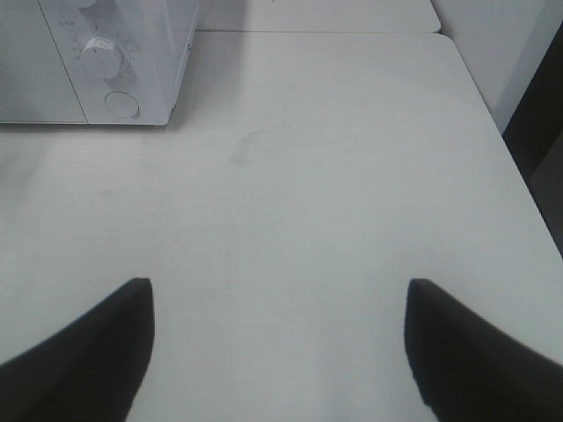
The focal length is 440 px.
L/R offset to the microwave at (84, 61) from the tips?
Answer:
Left by 18.6 centimetres.
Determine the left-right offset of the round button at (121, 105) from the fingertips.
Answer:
Left by 17.1 centimetres.
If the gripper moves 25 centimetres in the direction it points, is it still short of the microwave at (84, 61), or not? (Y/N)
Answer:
Y.
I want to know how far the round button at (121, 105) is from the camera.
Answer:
~49.4 centimetres.
